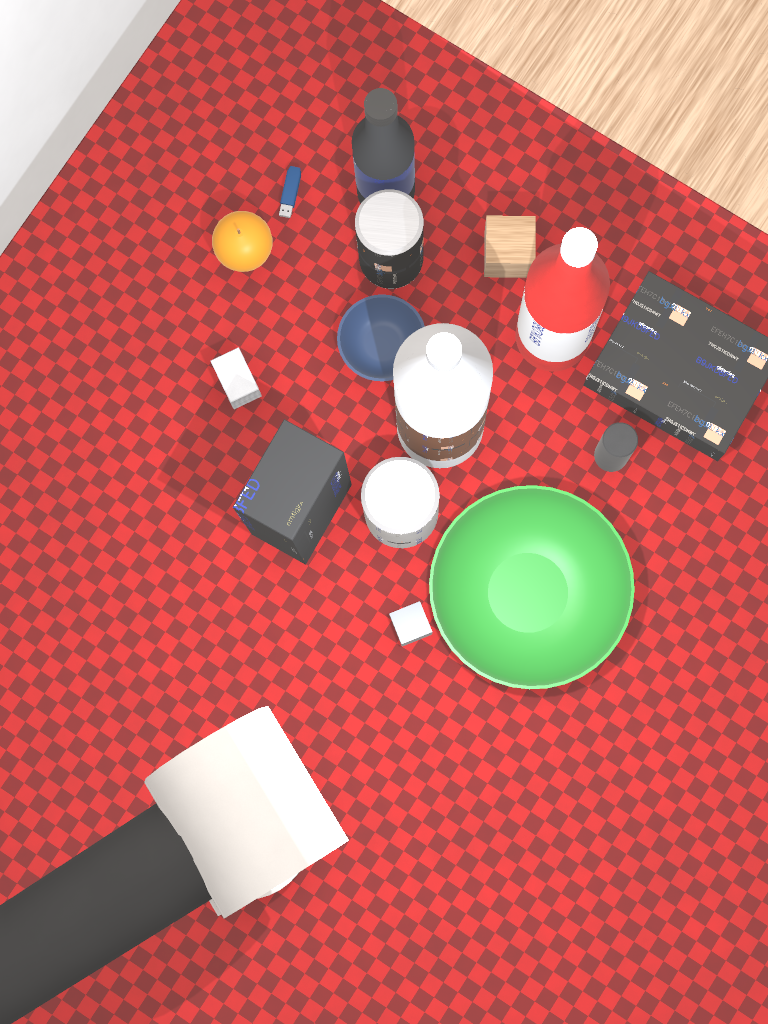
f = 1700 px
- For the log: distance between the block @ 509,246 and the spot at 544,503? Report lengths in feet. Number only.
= 0.9
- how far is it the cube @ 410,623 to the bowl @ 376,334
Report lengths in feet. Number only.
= 1.0
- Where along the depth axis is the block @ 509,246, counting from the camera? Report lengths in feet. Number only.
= 5.6
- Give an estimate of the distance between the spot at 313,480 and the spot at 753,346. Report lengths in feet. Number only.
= 1.6
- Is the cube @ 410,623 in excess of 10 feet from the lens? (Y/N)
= N
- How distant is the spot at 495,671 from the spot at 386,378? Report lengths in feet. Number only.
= 1.0
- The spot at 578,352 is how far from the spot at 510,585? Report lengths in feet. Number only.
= 0.8
